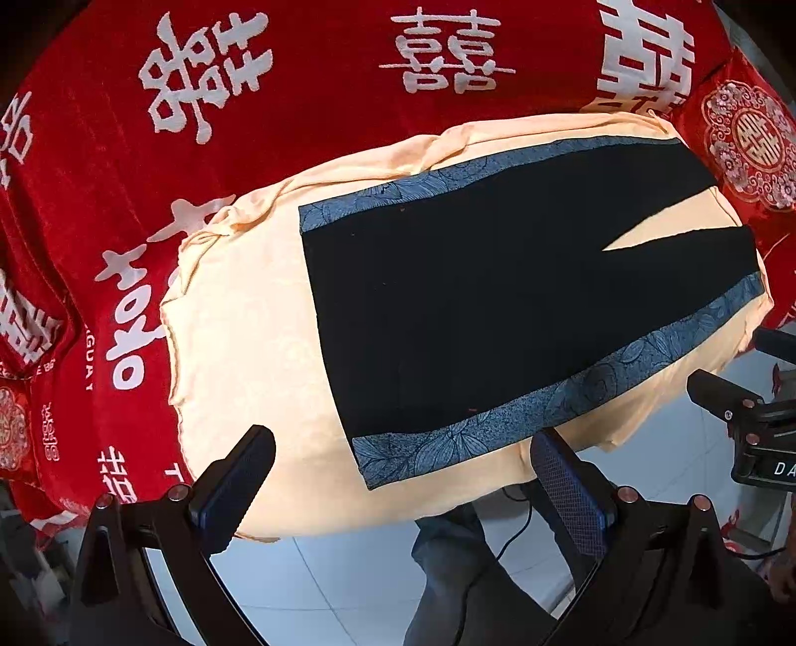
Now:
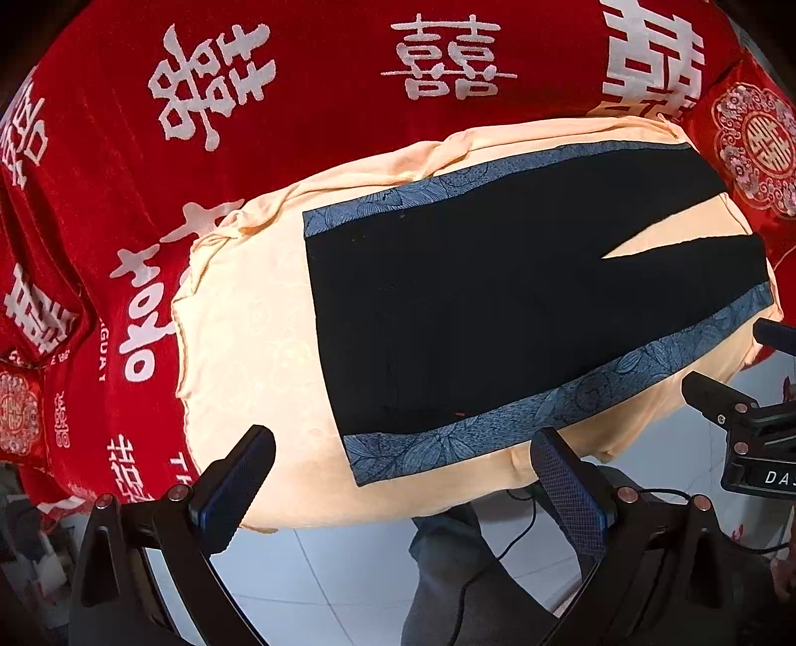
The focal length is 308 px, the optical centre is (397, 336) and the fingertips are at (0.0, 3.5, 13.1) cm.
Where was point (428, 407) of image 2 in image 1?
[431, 408]
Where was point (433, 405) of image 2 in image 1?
[435, 405]
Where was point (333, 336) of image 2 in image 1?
[335, 335]
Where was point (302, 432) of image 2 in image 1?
[305, 434]
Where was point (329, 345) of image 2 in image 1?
[331, 344]
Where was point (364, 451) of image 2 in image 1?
[374, 453]
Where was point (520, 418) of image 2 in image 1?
[532, 411]
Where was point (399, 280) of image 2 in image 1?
[403, 274]
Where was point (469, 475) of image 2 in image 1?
[481, 472]
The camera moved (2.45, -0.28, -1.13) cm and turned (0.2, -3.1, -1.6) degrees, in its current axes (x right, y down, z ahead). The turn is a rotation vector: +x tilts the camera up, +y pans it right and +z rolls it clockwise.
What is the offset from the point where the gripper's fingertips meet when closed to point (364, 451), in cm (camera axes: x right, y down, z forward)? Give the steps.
Same point in image 1: (374, 453)
Lens distortion: small
With the camera's turn undone = (374, 453) rotated by (-0.2, 3.1, 1.6) degrees = (387, 453)
Shift in x = 387 − 364 = 23 px
Pixels from centre = 387 − 397 = -10 px
Depth = (focal length × move right − pixels from centre × move ahead) ÷ shift = (308 × 2.45 − (-10) × (-1.13)) ÷ 23 = (754.6 − 11.3) ÷ 23 = 743.3 ÷ 23 = 32.3 cm
Right of the camera ≈ -3.7 cm
Down from the camera ≈ 12.8 cm
From the fingertips = (right, down, depth) − fingertips = (-3.7, 12.8, 32.3) − (0.0, 3.5, 13.1) = (-3.7, 9.3, 19.2) cm
Would the fingertips close on that exact spot? no
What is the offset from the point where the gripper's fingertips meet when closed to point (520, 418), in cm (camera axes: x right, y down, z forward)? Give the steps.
Same point in image 1: (532, 411)
Lens distortion: small
With the camera's turn undone = (532, 411) rotated by (-0.2, 3.1, 1.6) degrees = (550, 418)
Shift in x = 550 − 520 = 30 px
Pixels from centre = 550 − 397 = 153 px
Depth = (focal length × move right − pixels from centre × move ahead) ÷ shift = (308 × 2.45 − 153 × (-1.13)) ÷ 30 = (754.6 − (-172.89)) ÷ 30 = 927.49 ÷ 30 = 30.9 cm
Right of the camera ≈ 13.5 cm
Down from the camera ≈ 8.9 cm
From the fingertips = (right, down, depth) − fingertips = (13.5, 8.9, 30.9) − (0.0, 3.5, 13.1) = (13.5, 5.4, 17.8) cm
Would the fingertips close on that exact spot? no
